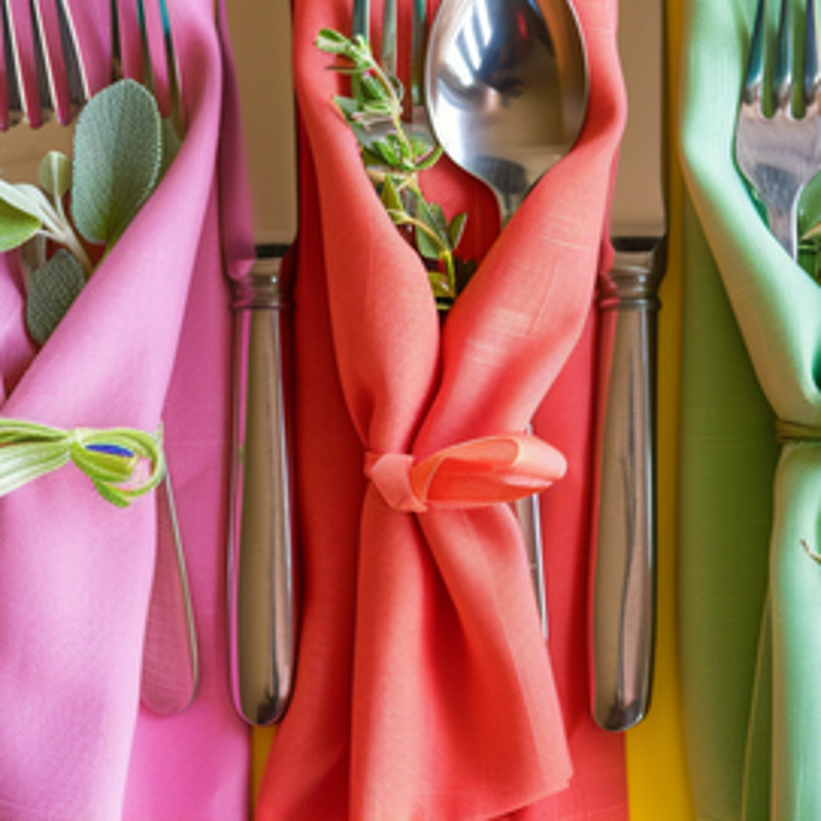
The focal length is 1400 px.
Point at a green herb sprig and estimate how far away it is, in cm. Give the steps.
Position in the image: (398, 162)
Edges: (337, 31), (455, 298)
Size in the image = √((455 − 337)² + (298 − 31)²) = 292 px
Actual size ≈ 7.5 cm
Depth = focal length × actual size ÷ size in the image = 1400 × 7.5 ÷ 292 = 36.0 cm
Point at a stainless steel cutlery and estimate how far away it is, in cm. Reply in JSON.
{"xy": [259, 277], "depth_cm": 36.3}
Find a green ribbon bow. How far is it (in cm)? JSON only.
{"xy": [25, 455], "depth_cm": 33.6}
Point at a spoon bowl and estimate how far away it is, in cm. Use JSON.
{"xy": [507, 71], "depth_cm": 37.0}
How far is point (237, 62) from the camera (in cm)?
37.6
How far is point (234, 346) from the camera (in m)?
0.37
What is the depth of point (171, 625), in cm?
36.6
